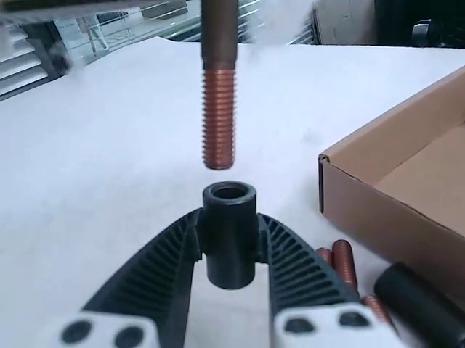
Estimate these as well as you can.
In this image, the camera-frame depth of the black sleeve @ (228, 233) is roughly 12.0 cm.
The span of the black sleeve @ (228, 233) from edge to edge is 2.3 cm.
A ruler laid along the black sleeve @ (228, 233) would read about 4.2 cm.
